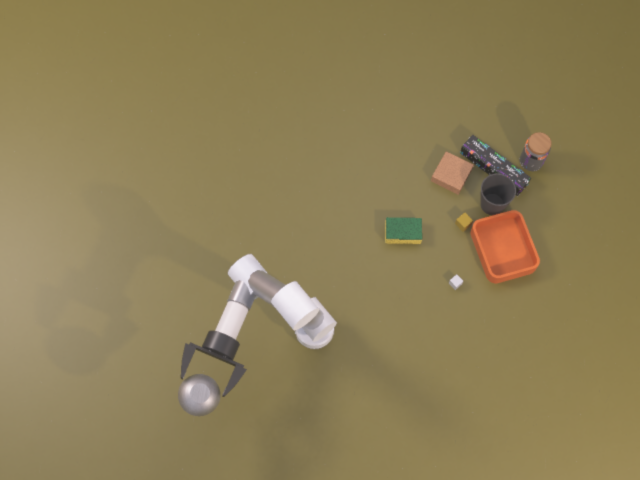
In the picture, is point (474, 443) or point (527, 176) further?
point (527, 176)

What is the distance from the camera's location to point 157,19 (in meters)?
2.74

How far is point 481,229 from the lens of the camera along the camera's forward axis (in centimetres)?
252.6

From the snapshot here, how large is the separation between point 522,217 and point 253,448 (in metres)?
0.86

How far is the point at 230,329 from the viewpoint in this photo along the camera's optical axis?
7.146 ft

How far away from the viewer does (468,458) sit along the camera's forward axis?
2.32 m

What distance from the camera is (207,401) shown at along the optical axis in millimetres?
2135

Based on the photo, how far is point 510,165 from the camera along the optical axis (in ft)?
8.36

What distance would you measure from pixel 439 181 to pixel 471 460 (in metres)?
0.69

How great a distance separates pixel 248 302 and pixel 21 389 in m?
0.61

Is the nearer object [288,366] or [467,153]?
[288,366]

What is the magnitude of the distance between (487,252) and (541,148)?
288 mm

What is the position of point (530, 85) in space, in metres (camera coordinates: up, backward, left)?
(0.409, -2.679, -0.557)

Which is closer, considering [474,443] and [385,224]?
[474,443]

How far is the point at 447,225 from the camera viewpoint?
2532 millimetres

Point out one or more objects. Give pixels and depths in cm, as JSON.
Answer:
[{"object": "tray", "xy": [504, 246], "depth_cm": 251.0}, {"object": "sponge", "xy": [403, 230], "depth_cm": 249.1}]

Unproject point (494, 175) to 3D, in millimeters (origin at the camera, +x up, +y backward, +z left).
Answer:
(158, -2486, -428)

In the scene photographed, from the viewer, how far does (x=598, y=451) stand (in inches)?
91.82
